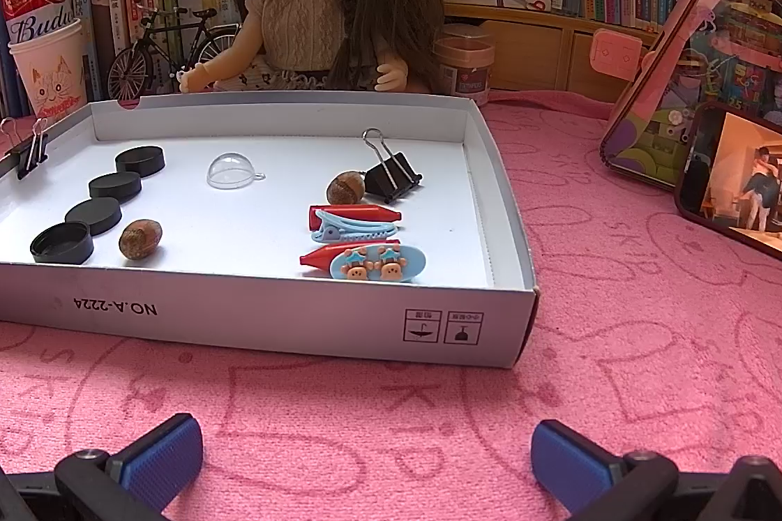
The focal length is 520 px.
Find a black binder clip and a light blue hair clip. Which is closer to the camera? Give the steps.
Black binder clip: at (391, 180), depth ~ 28.7 cm
Light blue hair clip: at (336, 227), depth ~ 23.9 cm
Compare the depths: 23.9 < 28.7
Closer: light blue hair clip
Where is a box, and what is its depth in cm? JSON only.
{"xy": [224, 281], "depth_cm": 17.0}
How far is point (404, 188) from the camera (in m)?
0.290
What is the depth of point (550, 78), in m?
0.463
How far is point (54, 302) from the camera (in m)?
0.182
